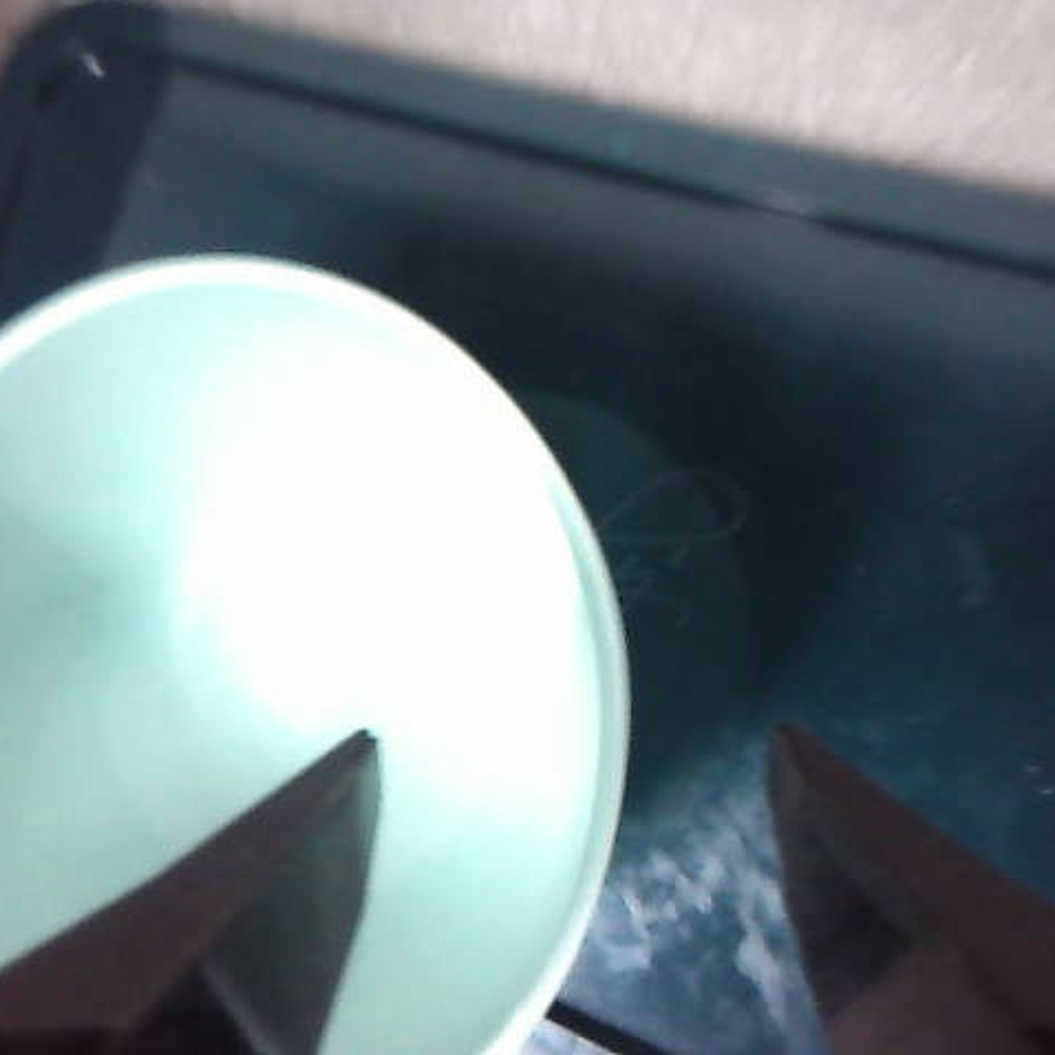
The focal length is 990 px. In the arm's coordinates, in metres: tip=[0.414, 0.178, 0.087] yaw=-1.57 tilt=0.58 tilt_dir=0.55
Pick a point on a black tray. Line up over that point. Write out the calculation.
Black tray: at (901, 438)
Where the gripper would land: (585, 758)
Error right in the picture ~ 0.039 m
Error up in the picture ~ 0.048 m
Picture right, in the arm's axes = (cos(yaw), sin(yaw)) = (cos(-1.57), sin(-1.57)) = (0.001, -1.000)
Picture up, in the arm's axes = (-sin(yaw), cos(yaw)) = (1.000, 0.001)
Move = error right * picture right + error up * picture up = 0.039 * (0.001, -1.000) + 0.048 * (1.000, 0.001) = (0.048, -0.039) m
Goal = tip + move = (0.414, 0.178) + (0.048, -0.039) = (0.462, 0.139) m
Distance to move = sqrt(0.048**2 + (-0.039)**2) = 0.062 m
Lined up already (within 0.02 m)? 0.062 >= 0.02, so no
